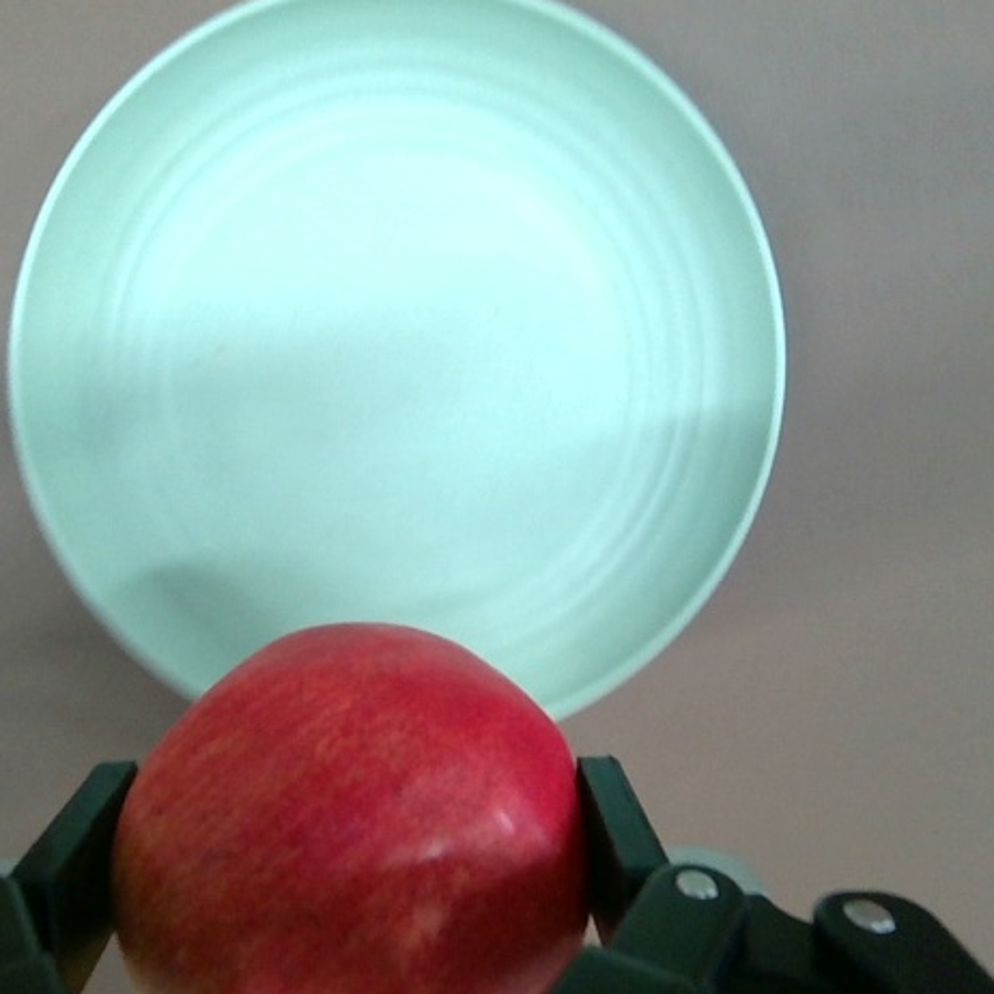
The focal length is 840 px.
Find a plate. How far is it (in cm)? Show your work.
Location: (396, 315)
Endpoints: (14, 317), (781, 358)
Size in the image = √((781 − 14)² + (358 − 317)²) = 768 px
True size ≈ 22.2 cm
Distance = focal length × true size ÷ size in the image = 840 × 22.2 ÷ 768 = 24.3 cm
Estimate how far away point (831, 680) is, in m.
0.293
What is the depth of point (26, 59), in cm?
23.7
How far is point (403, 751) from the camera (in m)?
0.122
